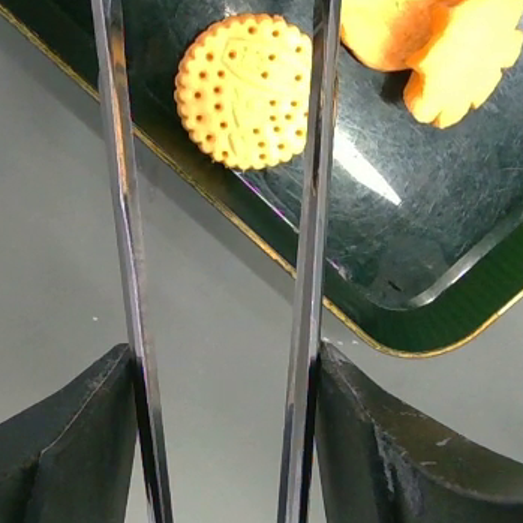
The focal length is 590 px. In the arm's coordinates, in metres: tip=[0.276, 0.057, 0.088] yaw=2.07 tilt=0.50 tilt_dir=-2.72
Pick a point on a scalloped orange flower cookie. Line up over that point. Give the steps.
Scalloped orange flower cookie: pixel (477, 39)
Where the gripper would land: (218, 261)
Error right in the picture ≈ 0.077 m
Error up in the picture ≈ 0.076 m
Picture right, in the arm's axes = (cos(yaw), sin(yaw)) = (cos(2.07), sin(2.07)) = (-0.479, 0.878)
Picture up, in the arm's axes = (-sin(yaw), cos(yaw)) = (-0.878, -0.479)
Move = error right × picture right + error up × picture up = 0.077 × (-0.479, 0.878) + 0.076 × (-0.878, -0.479) = (-0.104, 0.031) m
Goal = tip + move = (0.276, 0.057) + (-0.104, 0.031) = (0.172, 0.088) m
Length of the move = √((-0.104)² + 0.031²) = 0.109 m
Lined up before moving (within 0.02 m)? 0.109 ≥ 0.02, so no
